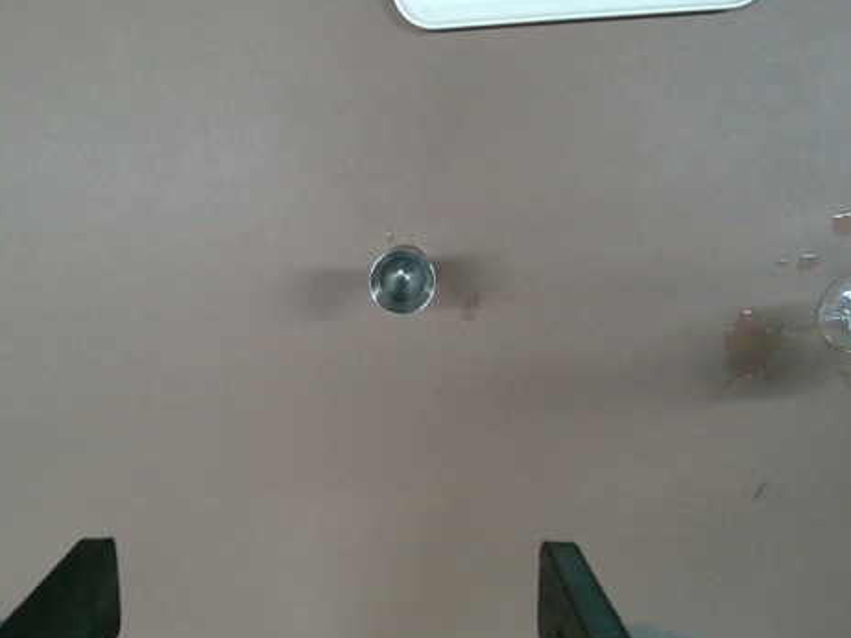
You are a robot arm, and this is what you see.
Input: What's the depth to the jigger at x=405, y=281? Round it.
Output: 61 centimeters.
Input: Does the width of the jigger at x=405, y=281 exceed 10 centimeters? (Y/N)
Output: N.
